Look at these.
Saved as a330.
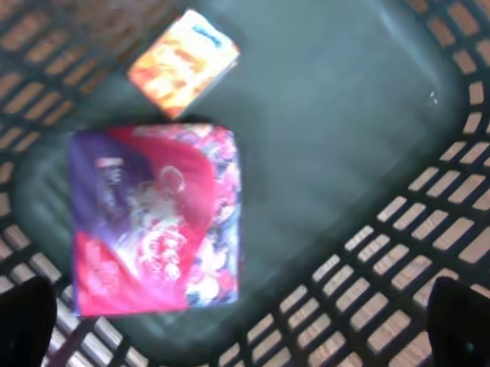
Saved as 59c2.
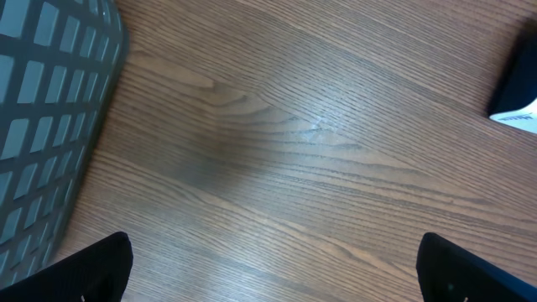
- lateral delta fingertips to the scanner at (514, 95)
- right 266 mm
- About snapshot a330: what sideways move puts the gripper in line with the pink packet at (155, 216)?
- left 54 mm
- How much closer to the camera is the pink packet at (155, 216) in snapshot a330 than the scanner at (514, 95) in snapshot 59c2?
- 53 mm
